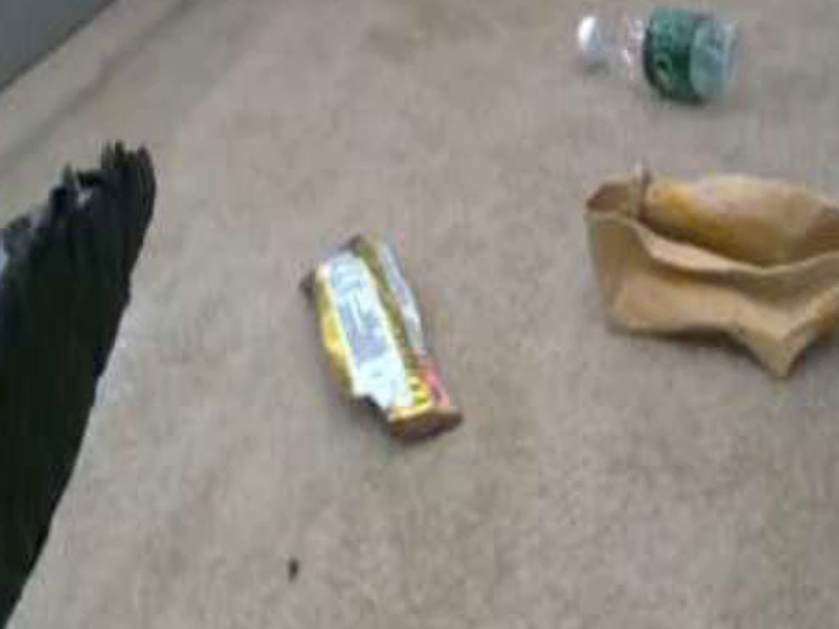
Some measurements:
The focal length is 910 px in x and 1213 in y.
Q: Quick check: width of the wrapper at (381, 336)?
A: Somewhere near 7.2 cm.
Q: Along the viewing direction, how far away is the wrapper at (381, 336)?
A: The wrapper at (381, 336) sits about 63.4 cm away.
